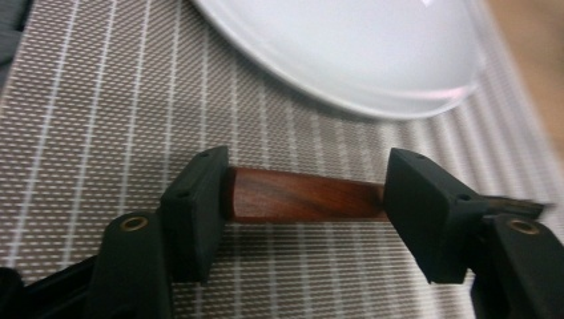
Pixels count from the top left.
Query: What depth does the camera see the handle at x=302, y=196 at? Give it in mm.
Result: 88 mm.
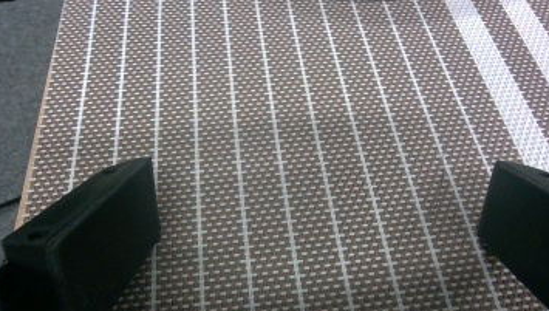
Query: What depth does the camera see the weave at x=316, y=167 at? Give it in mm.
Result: 103 mm.
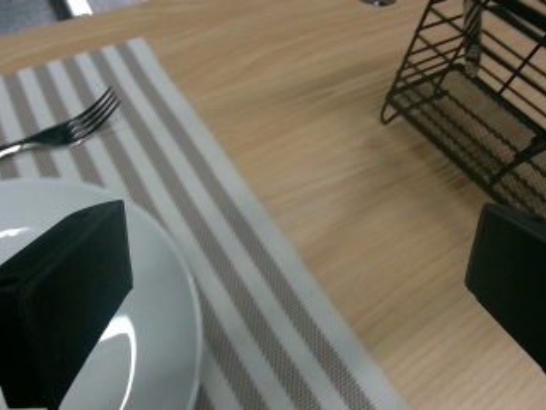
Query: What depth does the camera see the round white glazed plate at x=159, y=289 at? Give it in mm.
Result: 199 mm.
